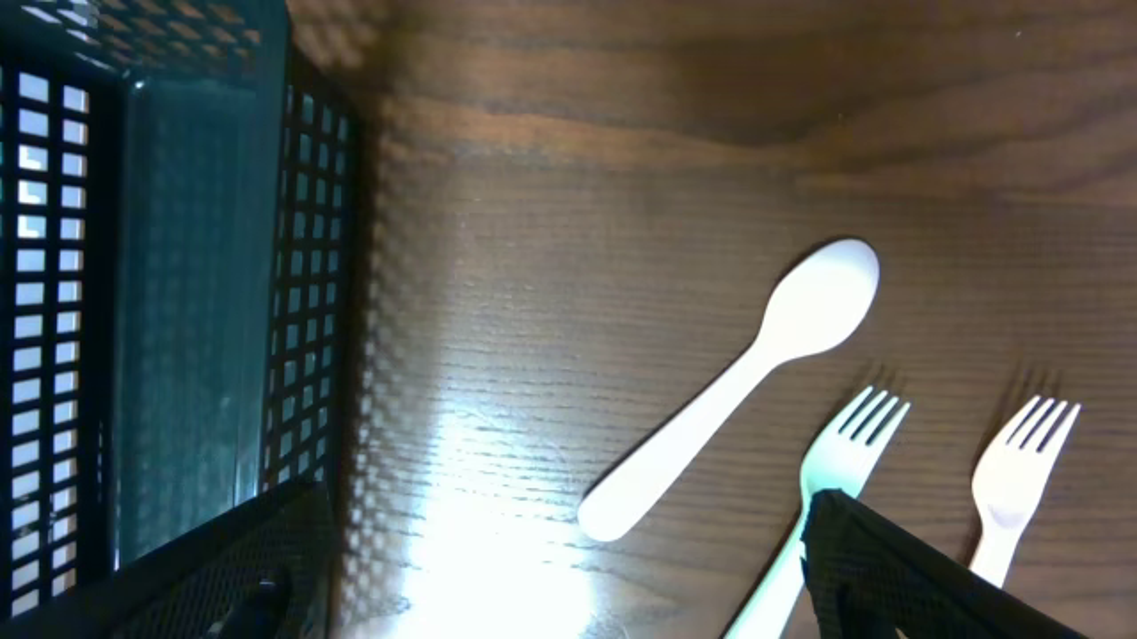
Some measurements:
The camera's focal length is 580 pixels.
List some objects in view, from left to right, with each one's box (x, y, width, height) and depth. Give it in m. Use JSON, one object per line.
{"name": "dark green plastic basket", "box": [0, 0, 359, 616], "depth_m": 0.238}
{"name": "white plastic spoon", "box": [577, 240, 302, 301], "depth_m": 0.224}
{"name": "white plastic fork", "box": [725, 387, 186, 252], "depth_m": 0.230}
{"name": "white plastic fork", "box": [970, 396, 110, 192], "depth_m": 0.226}

